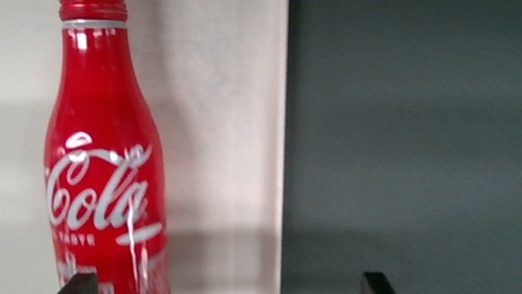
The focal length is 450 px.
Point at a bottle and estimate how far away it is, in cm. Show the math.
Location: (107, 185)
Edges: (45, 188), (163, 180)
Apparent span = √((163 − 45)² + (188 − 180)²) = 118 px
Actual span ≈ 4.8 cm
Distance = focal length × actual span / apparent span = 450 × 4.8 / 118 = 18.3 cm
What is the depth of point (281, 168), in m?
0.223
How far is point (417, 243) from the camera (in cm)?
23.9
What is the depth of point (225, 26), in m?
0.221
